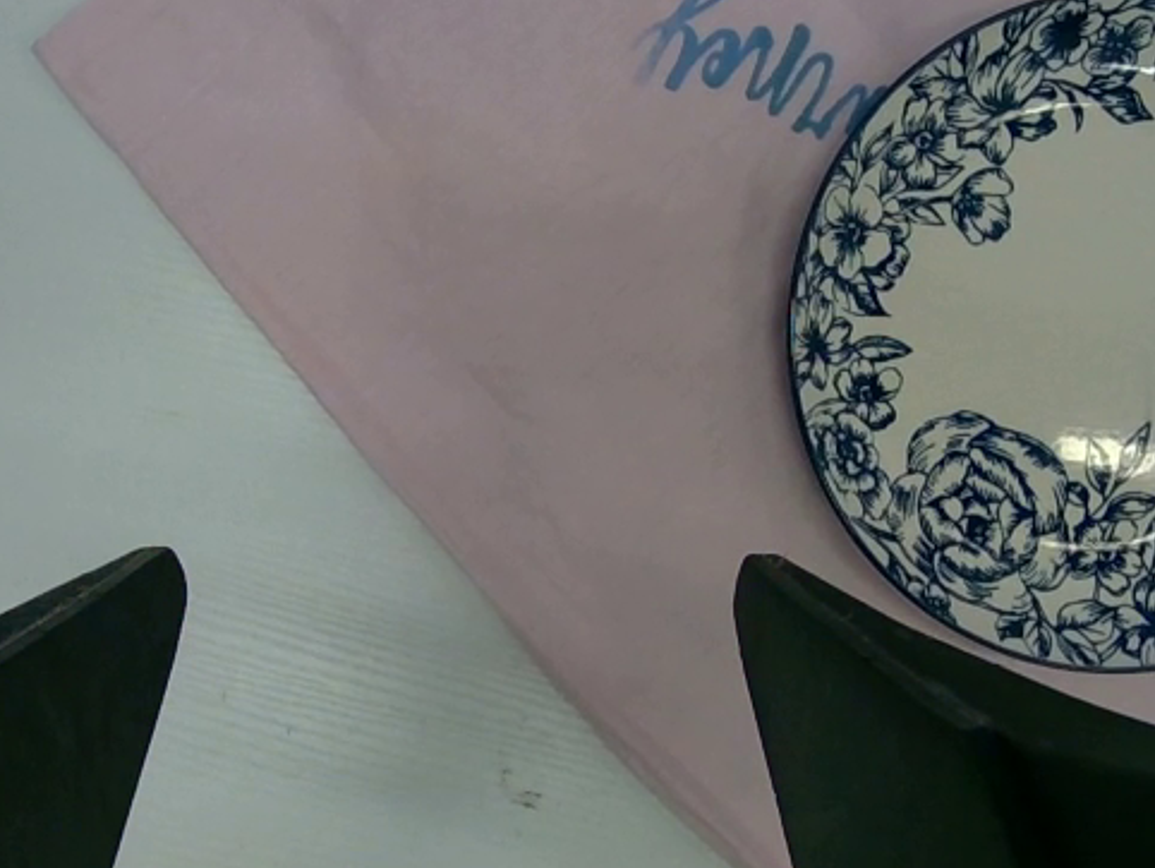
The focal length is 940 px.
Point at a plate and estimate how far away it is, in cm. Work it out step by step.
Position in the image: (1033, 281)
Edge pixels: (1029, 5), (1029, 658)
Span in the image = 658 - 5 = 653 px
Real span ≈ 20.7 cm
Depth = focal length × real span / span in the image = 940 × 20.7 / 653 = 29.8 cm
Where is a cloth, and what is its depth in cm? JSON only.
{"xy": [446, 113], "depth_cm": 30.7}
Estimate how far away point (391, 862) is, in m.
0.32
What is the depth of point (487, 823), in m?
0.32
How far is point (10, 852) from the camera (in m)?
0.10
